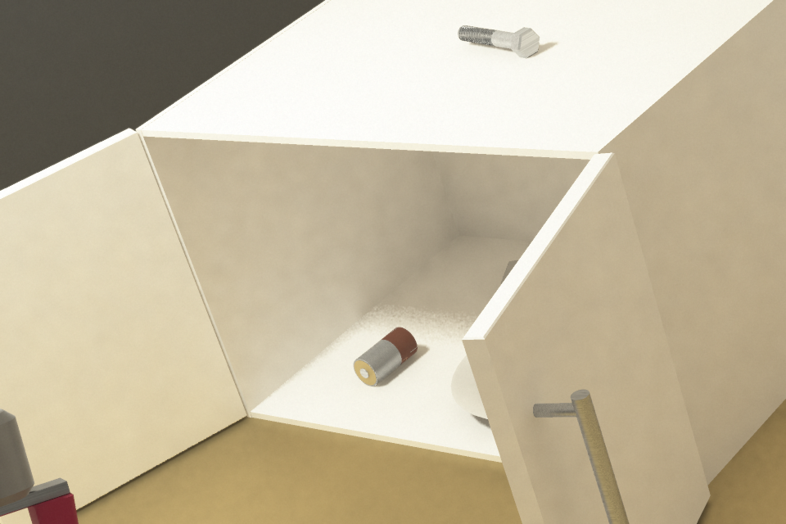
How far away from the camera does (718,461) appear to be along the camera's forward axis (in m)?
1.407

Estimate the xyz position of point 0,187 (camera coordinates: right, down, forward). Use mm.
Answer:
(-411, -79, 2159)

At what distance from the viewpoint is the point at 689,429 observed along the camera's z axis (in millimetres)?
1357

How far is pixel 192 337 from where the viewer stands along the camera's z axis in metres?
1.638

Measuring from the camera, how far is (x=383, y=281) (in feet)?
5.857

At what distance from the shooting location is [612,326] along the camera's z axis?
1.258 meters

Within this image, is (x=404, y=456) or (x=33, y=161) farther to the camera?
(x=33, y=161)

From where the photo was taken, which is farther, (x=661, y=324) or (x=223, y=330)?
(x=223, y=330)

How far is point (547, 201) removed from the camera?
5.777ft

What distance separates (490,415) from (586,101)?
0.300 meters

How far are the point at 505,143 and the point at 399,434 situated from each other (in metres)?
0.323

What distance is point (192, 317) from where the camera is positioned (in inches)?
64.30

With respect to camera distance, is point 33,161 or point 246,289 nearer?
point 246,289

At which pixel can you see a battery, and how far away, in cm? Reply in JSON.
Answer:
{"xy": [385, 356], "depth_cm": 164.8}

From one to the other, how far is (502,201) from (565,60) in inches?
14.73

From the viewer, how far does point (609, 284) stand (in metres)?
1.257

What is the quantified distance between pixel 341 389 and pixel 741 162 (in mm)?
420

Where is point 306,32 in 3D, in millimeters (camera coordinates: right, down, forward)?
(-69, -185, 1657)
